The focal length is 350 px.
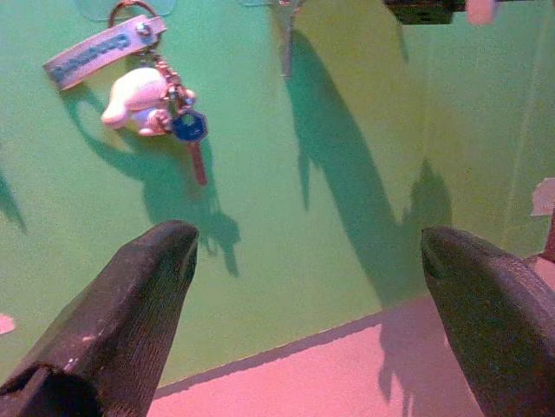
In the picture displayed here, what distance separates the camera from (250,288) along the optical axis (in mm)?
297

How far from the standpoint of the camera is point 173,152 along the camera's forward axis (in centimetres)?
23.5

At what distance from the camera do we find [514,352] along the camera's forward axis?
0.064m

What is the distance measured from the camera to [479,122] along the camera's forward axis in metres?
0.322

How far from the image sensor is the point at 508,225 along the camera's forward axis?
1.270 ft

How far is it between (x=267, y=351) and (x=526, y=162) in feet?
1.071

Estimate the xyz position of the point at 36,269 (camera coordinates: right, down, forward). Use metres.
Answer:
(-0.161, 0.041, 0.233)

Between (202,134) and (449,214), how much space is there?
259 mm

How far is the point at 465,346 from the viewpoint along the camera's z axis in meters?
0.080

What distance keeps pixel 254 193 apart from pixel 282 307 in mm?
114

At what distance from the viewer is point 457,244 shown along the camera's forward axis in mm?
84

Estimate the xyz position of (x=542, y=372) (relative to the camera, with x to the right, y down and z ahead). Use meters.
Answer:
(0.044, 0.027, 0.058)

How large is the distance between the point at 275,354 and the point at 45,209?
23.2cm

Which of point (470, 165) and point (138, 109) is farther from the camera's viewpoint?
point (470, 165)

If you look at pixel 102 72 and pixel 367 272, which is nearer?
pixel 102 72

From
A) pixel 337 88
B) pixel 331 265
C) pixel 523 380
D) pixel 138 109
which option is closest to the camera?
pixel 523 380

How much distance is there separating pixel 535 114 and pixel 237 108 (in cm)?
30.1

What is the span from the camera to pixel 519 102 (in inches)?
13.06

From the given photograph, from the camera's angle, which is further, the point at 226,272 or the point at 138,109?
the point at 226,272

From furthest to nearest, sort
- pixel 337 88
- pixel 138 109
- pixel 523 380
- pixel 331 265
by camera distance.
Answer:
pixel 331 265, pixel 337 88, pixel 138 109, pixel 523 380

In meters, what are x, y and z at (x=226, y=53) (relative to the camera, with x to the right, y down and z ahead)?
(-0.034, -0.100, 0.228)

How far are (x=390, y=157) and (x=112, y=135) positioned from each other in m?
0.216

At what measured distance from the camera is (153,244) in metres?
0.078
